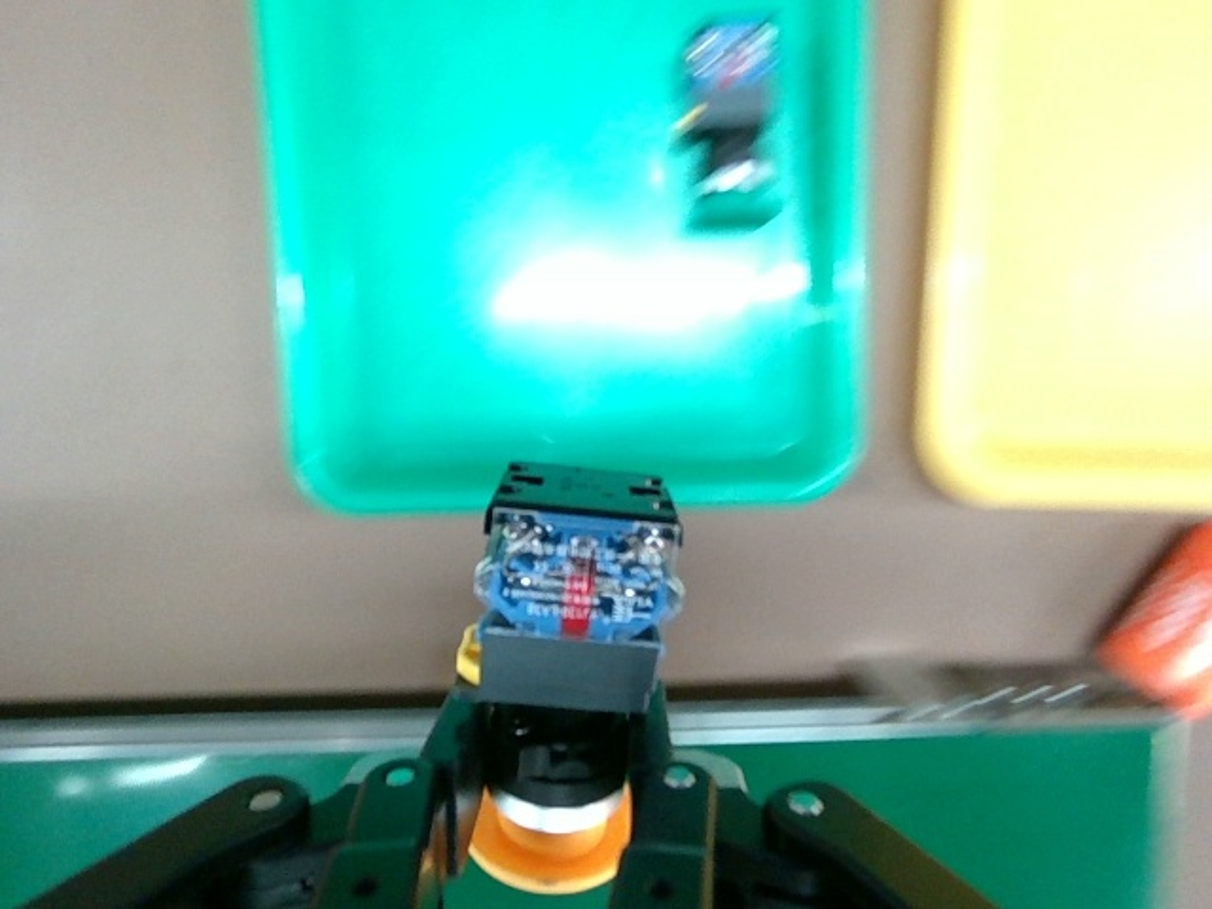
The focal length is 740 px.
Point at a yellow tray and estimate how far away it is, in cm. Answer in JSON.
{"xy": [1067, 377], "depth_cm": 33.6}
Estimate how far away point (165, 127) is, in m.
0.33
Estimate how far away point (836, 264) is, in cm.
31.6
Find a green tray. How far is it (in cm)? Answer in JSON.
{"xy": [506, 292], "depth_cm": 33.4}
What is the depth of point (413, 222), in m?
0.33
